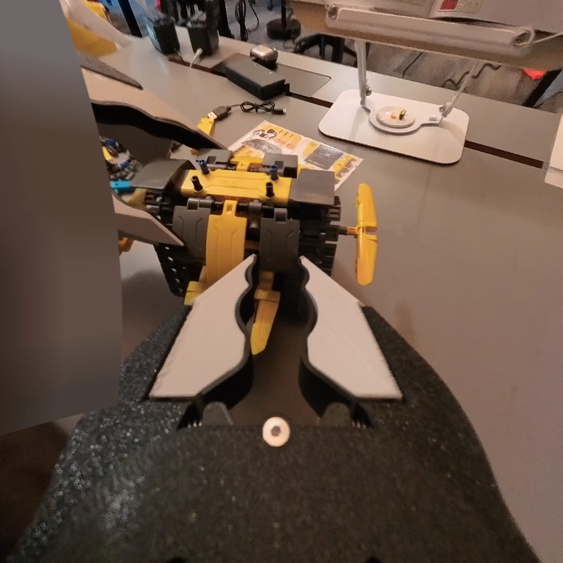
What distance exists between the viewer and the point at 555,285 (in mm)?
252

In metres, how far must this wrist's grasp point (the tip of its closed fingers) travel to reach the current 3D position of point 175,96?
0.520

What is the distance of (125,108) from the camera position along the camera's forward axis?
0.505 feet

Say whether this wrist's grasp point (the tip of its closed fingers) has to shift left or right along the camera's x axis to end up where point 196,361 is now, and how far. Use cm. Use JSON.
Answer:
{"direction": "left", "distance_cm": 2.6}

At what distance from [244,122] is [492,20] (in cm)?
33.2

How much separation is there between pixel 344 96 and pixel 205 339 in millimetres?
544

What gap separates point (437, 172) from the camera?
1.129ft

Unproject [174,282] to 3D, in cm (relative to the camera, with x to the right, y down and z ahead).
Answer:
(-8.9, 0.1, 19.6)

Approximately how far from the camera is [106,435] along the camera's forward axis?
5.5cm

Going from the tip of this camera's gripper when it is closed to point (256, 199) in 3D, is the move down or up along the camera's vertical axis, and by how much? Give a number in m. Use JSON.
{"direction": "up", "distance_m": 0.038}

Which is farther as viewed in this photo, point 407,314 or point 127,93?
point 407,314

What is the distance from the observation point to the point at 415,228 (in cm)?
29.4

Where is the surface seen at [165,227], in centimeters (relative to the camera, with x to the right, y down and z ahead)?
(-7.1, -3.3, 14.4)

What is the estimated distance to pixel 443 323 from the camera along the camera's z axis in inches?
9.26

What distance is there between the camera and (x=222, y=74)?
52.1cm

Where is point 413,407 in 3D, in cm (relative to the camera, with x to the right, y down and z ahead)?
(3.4, 3.2, 6.1)

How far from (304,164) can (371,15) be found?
0.534ft

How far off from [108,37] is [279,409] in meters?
0.912

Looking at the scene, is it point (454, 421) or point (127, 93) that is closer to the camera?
point (454, 421)

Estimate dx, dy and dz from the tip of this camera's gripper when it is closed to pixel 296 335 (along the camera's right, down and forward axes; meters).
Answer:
(0.015, 0.067, 0.080)

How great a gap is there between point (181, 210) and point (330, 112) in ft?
1.320

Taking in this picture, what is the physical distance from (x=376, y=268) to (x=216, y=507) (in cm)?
26.1

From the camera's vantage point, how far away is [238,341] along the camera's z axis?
79 millimetres

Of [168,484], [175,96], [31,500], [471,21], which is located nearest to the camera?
[168,484]

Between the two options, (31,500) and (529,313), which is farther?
(529,313)

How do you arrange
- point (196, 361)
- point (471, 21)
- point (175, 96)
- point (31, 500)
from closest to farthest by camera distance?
point (196, 361) → point (31, 500) → point (471, 21) → point (175, 96)

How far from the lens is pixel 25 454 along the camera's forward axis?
164 millimetres
